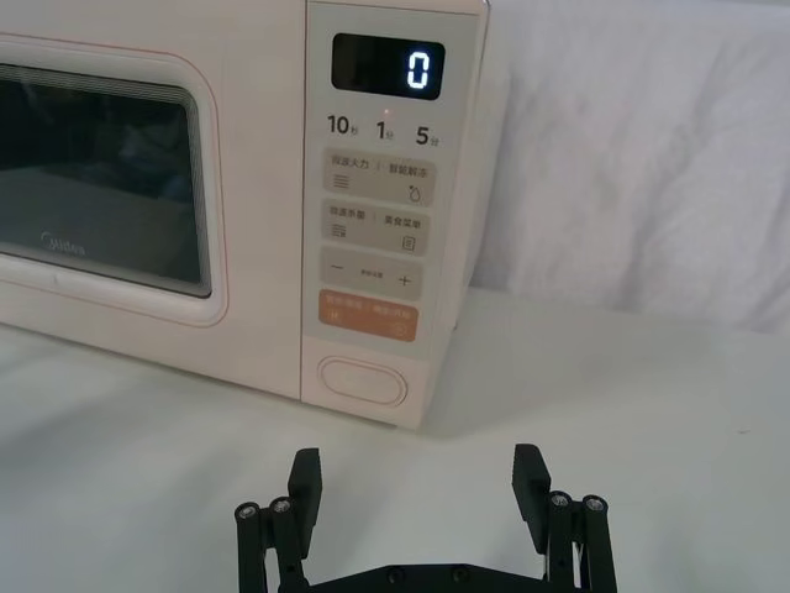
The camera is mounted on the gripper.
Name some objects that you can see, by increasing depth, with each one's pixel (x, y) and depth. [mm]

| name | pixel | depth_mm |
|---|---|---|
| white microwave oven | [288, 198] | 260 |
| white curtain | [644, 155] | 519 |

